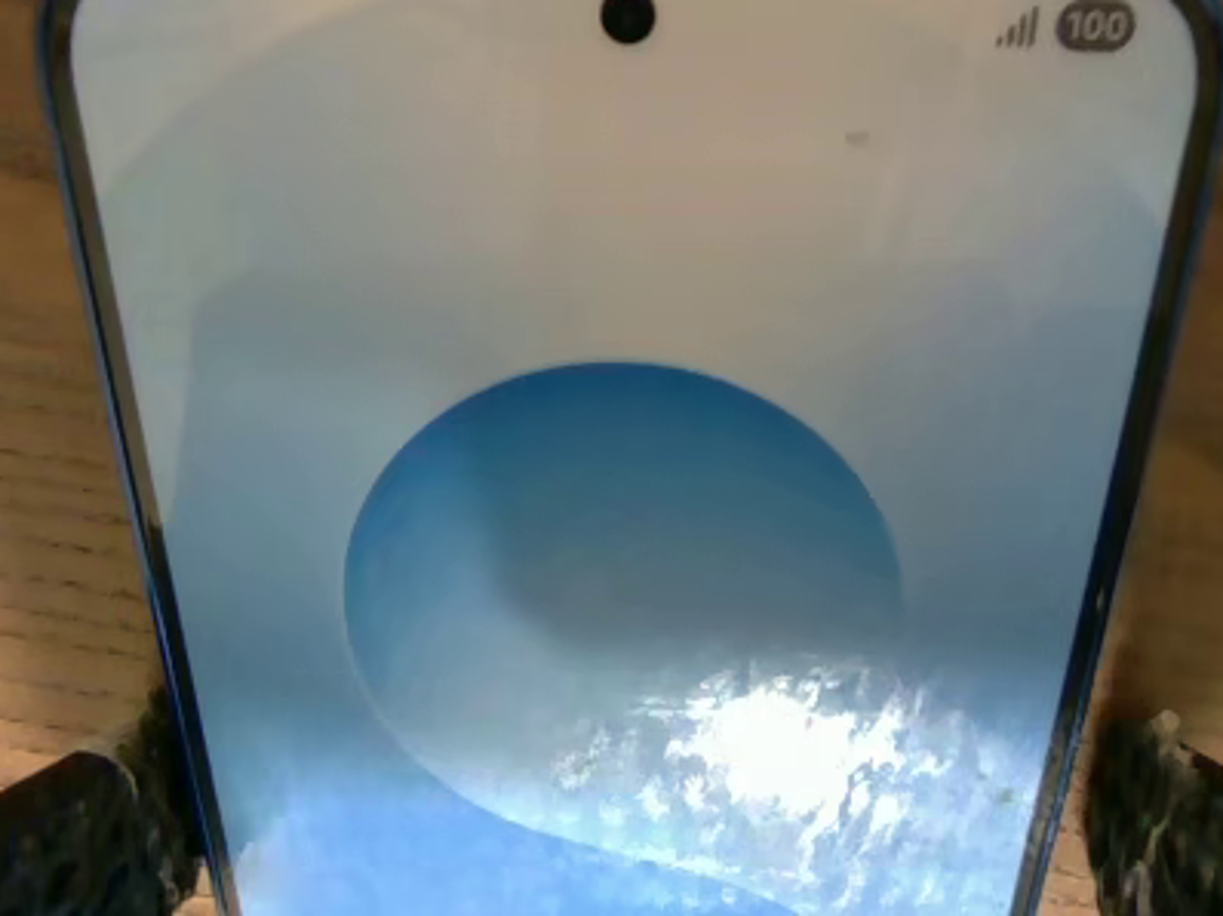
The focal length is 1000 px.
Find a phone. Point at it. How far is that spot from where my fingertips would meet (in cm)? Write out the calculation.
Where the fingertips would meet: at (646, 791), depth ≈ 9.5 cm
Phone: at (637, 235), depth ≈ 7.2 cm
Ahead = object depth − fingertip depth = 7.2 − 9.5 = -2.3 cm
Right of the fingertips ≈ 0.0 cm
Down from the fingertips ≈ -4.8 cm
Total distance = √(ahead² + right² + down²) = √((-2.3)² + 0.0² + (-4.8)²) = 5.3 cm
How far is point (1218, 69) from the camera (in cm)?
7.0
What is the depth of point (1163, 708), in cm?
9.2
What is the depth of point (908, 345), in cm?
7.6
